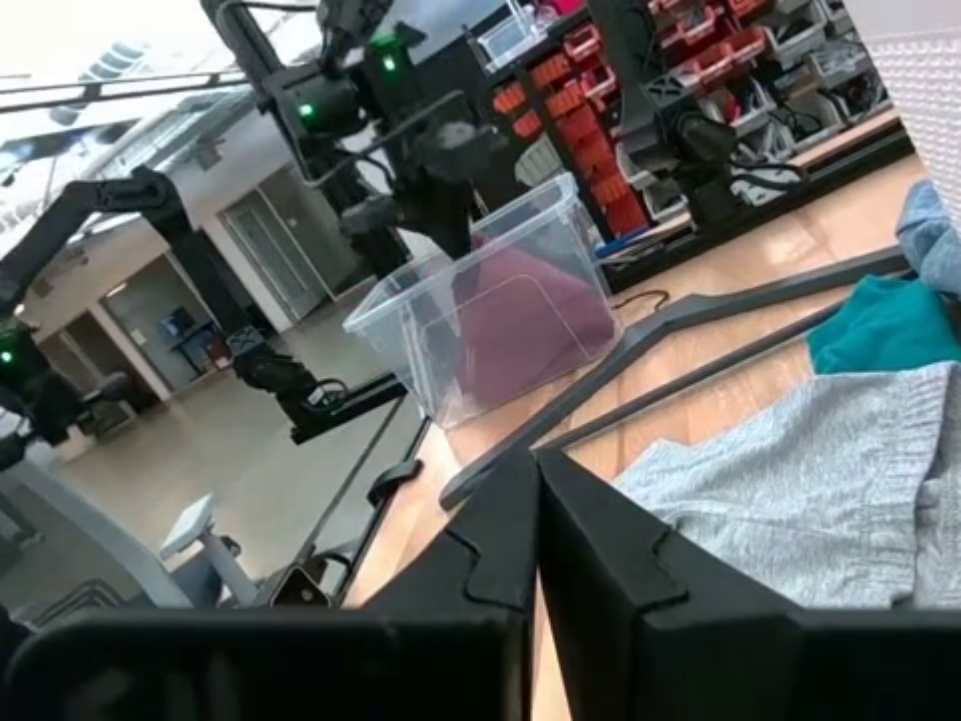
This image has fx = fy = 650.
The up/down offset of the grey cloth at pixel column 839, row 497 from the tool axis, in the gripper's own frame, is 10.4 centimeters down.
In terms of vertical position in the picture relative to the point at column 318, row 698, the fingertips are further up.
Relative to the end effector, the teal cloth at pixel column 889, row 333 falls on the right.
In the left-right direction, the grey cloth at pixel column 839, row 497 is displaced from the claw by 15.9 centimeters right.
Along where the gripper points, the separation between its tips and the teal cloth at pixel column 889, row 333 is 25.6 centimeters.
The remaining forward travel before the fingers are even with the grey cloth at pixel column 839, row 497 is 15.5 centimeters.
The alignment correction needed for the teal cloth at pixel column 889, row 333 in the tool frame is 23.4 centimeters right and 5.8 centimeters down.
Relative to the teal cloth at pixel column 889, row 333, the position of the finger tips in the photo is lower.
